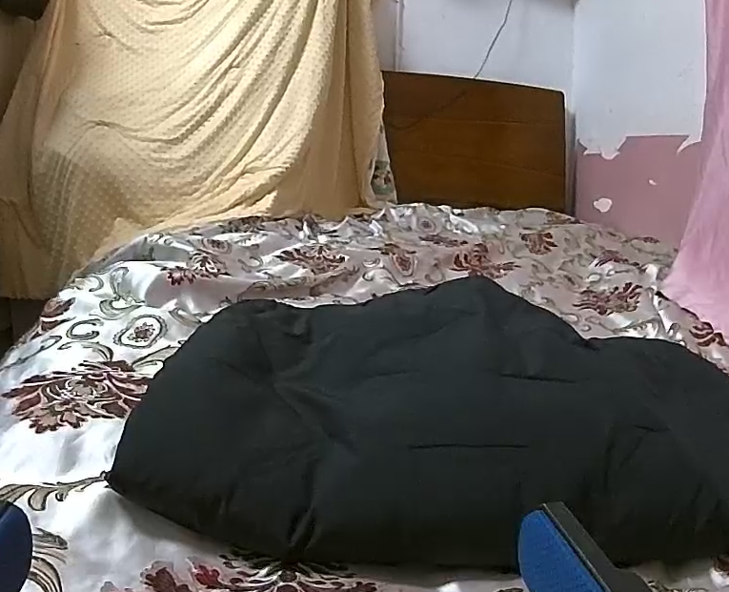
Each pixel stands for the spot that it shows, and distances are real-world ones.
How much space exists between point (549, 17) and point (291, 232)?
147.6cm

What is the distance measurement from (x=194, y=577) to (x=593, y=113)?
2170mm

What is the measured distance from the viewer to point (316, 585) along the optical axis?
0.301 metres

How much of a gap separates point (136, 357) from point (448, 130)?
5.612 feet

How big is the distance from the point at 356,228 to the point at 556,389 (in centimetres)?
131.3

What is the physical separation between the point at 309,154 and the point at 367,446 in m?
1.472

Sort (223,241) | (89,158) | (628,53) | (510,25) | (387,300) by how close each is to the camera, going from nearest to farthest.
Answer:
1. (387,300)
2. (223,241)
3. (89,158)
4. (628,53)
5. (510,25)

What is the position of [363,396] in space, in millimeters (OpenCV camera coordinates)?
(0, 66, 385)

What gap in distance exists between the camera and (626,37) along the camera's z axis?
5.718 ft

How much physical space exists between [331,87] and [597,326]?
1282 mm

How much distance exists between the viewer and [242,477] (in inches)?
12.62

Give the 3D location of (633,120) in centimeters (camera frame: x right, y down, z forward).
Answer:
(91.4, -59.0, 176.5)

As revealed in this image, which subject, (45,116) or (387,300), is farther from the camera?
(45,116)

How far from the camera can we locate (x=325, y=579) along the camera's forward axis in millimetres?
309

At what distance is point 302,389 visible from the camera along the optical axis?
39.9cm

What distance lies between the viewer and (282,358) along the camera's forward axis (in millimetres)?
445

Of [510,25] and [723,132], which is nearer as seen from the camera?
[723,132]

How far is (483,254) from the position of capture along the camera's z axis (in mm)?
1275

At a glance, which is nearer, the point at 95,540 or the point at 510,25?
the point at 95,540

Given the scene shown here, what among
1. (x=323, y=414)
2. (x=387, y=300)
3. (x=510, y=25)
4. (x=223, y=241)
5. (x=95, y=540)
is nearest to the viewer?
(x=95, y=540)

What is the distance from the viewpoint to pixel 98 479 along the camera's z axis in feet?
1.128

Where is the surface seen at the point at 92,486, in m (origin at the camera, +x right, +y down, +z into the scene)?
(-0.170, 0.120, 0.329)

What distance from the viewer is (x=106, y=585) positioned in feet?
0.787
